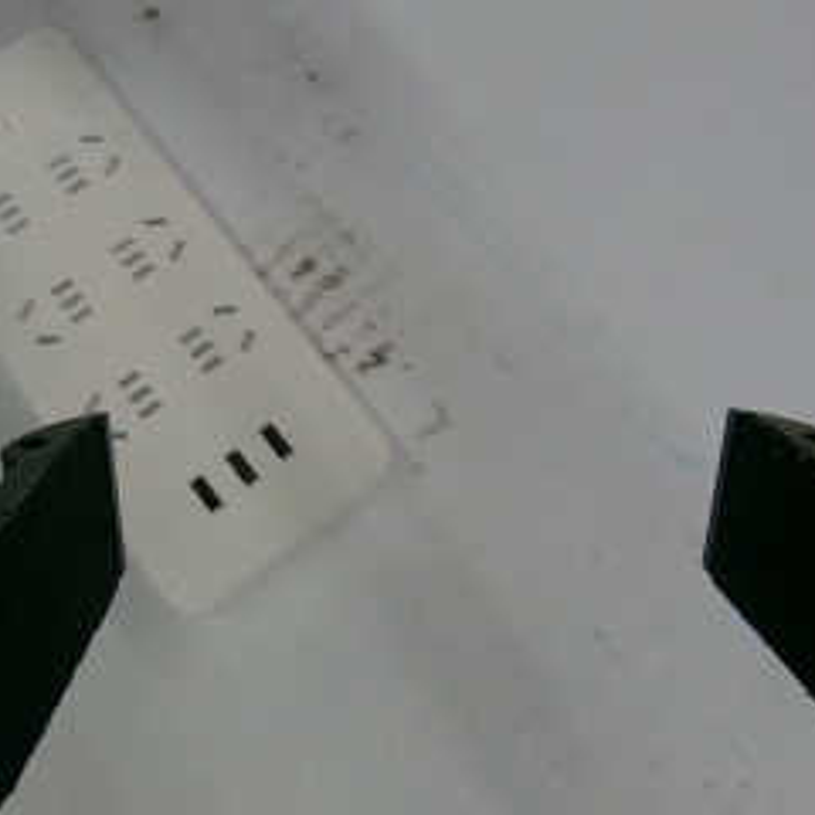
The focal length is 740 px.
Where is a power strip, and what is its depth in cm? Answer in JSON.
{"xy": [127, 307], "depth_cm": 25.2}
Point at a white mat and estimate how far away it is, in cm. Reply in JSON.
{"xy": [633, 205], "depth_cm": 29.0}
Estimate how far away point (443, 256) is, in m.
0.286
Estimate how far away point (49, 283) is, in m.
0.254
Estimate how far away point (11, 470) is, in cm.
8.4
